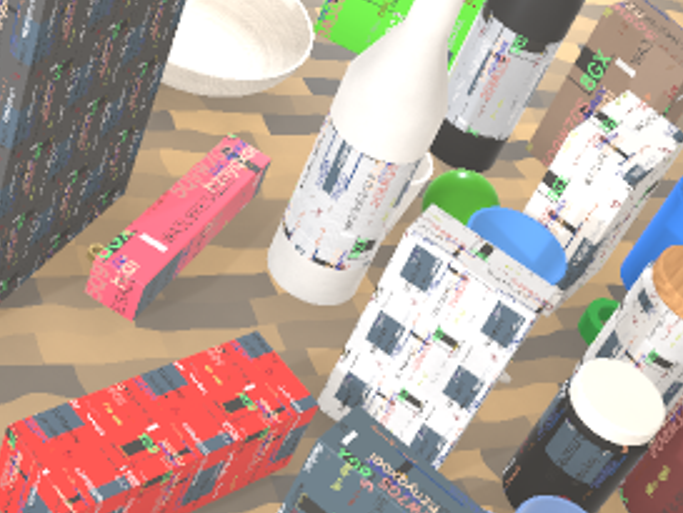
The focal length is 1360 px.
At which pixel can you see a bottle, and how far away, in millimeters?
(521,26), 1143 millimeters

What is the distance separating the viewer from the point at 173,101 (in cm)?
117.1

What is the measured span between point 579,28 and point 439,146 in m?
0.356

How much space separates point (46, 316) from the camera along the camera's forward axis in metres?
0.956

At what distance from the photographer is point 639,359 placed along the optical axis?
1.016 m

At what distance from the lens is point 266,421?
0.861m

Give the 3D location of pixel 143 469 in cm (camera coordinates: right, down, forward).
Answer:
(-11.6, 12.5, 80.4)

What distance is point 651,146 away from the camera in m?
1.079

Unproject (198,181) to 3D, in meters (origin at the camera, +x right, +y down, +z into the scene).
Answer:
(-0.107, -0.056, 1.051)

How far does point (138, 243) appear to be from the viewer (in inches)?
38.63

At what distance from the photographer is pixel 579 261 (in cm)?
109.9

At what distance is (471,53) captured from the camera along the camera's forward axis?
118.6 cm

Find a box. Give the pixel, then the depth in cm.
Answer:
(436,336), 89.3 cm
